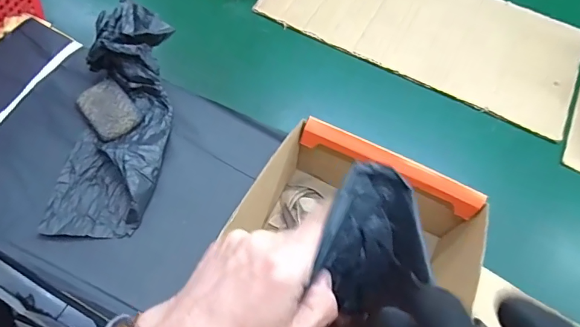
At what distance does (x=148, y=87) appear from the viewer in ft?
1.506

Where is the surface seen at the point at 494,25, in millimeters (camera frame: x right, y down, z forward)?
(340, -231, 728)

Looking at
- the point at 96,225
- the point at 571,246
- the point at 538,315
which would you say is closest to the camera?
the point at 538,315

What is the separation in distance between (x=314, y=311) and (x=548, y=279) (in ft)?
1.578

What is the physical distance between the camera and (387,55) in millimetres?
696

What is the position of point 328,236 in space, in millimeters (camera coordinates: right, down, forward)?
(20, 40, 234)

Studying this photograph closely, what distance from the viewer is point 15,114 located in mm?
443

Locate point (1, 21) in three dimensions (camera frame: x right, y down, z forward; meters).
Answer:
(-0.358, -0.176, 0.489)

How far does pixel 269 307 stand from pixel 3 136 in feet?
1.275

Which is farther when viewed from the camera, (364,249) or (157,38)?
(157,38)

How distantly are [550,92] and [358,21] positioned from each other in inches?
12.54

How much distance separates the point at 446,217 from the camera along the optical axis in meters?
0.480

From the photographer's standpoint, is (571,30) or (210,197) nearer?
(210,197)

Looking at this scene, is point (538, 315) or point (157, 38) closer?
point (538, 315)

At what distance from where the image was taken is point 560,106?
2.187 feet

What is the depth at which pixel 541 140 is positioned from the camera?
0.627 metres

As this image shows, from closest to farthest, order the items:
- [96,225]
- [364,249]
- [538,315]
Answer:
[538,315]
[364,249]
[96,225]

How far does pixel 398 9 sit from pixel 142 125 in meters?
0.516

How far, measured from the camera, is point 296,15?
0.725m

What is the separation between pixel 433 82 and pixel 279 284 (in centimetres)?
55.3

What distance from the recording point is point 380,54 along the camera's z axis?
27.27 inches

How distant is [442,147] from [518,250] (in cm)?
17.7

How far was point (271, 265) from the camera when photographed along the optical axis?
0.208 meters
